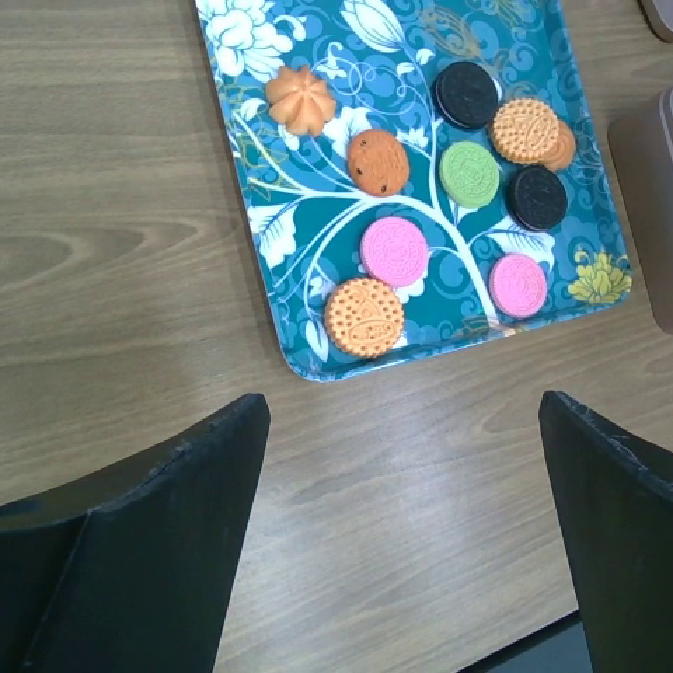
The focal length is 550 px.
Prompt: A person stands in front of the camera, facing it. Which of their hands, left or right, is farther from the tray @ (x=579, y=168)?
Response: Right.

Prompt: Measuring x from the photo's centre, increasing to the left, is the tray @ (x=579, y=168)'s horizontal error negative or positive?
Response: Negative.

